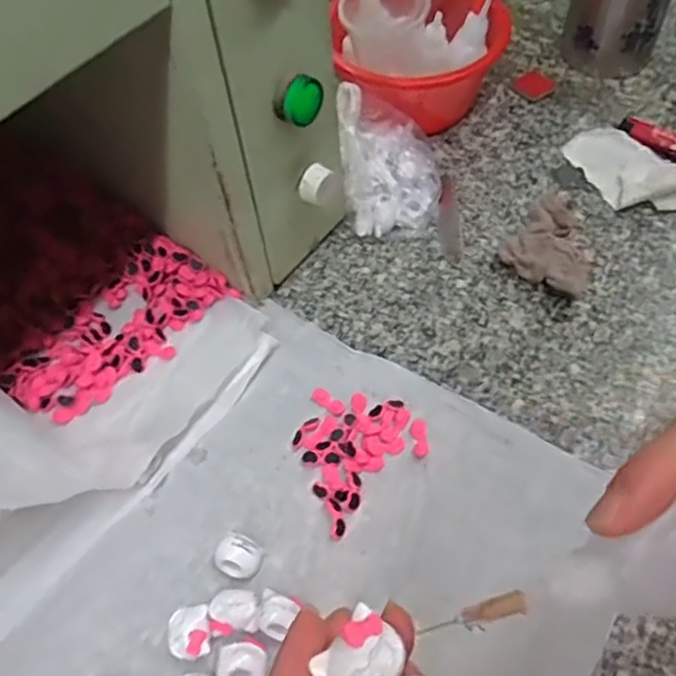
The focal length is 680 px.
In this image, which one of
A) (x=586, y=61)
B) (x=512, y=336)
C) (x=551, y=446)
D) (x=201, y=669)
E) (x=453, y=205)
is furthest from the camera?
(x=586, y=61)

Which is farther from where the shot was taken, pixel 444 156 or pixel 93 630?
pixel 444 156

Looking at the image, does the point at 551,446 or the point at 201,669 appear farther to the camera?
the point at 551,446

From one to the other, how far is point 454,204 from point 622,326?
0.513 feet

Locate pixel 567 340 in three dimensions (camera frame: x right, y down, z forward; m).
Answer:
(0.154, 0.002, 0.459)

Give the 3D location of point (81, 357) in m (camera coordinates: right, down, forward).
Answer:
(-0.166, 0.013, 0.443)

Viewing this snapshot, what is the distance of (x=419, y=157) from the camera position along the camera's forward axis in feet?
1.759

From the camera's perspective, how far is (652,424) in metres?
0.421

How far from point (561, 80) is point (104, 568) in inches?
20.97

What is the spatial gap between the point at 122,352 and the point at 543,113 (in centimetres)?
40.1

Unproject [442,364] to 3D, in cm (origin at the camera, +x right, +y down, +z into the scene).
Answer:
(7.0, 1.8, 45.5)

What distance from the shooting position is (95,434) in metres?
0.410

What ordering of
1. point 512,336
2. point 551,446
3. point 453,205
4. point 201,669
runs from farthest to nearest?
point 453,205
point 512,336
point 551,446
point 201,669

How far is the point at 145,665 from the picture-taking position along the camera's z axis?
1.190ft

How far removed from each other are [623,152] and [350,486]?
1.117 feet

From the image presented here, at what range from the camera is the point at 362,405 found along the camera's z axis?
43.6cm

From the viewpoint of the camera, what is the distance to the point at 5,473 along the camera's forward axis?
342mm

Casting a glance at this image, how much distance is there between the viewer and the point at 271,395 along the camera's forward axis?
0.452 metres

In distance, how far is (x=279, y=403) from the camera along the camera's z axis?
44.7cm

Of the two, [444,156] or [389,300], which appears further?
[444,156]

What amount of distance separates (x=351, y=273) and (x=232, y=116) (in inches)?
6.57

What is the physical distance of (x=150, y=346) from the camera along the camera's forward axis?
0.444 metres

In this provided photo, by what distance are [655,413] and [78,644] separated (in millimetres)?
361
